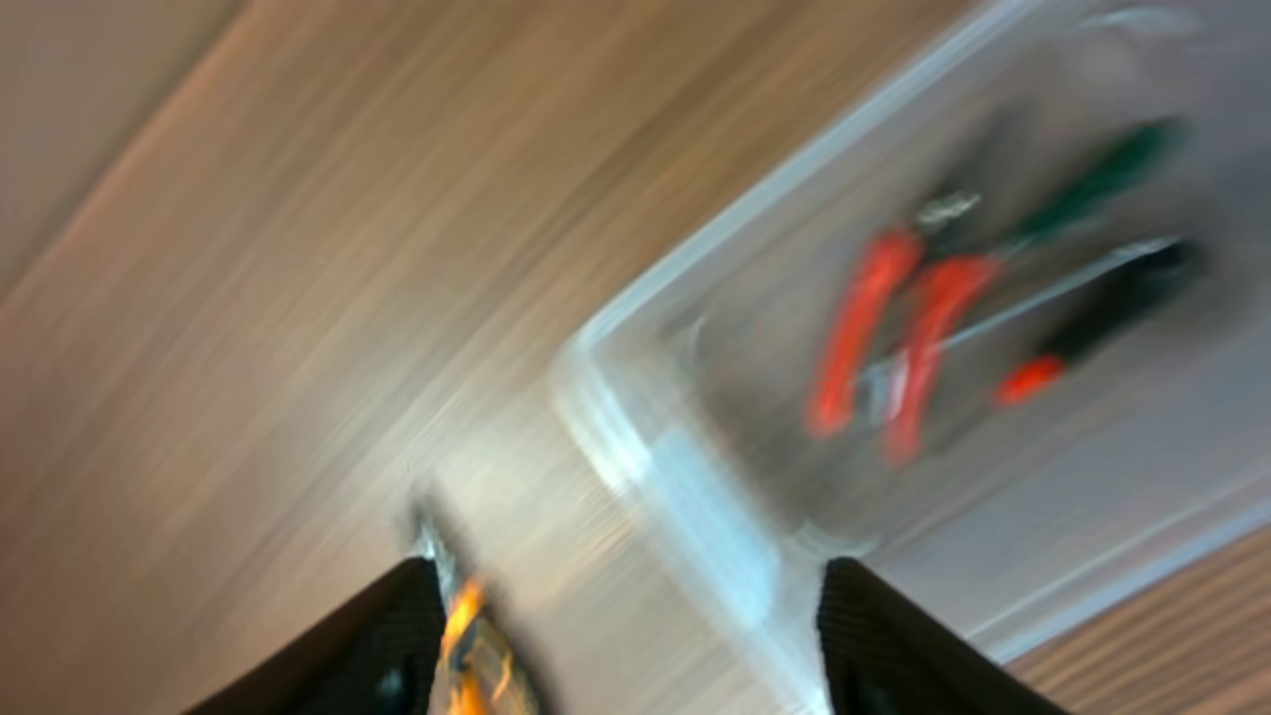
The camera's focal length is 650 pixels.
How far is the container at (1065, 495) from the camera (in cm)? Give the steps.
Actual size ≈ 25.9 cm
Opposite edges: (837, 121), (1188, 560)
Size in the image = √((1188 − 837)² + (560 − 121)²) = 562 px
Distance = focal length × actual size ÷ size in the image = 650 × 25.9 ÷ 562 = 30.0 cm
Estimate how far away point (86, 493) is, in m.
0.427
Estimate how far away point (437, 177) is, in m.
0.355
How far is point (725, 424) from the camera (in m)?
0.332
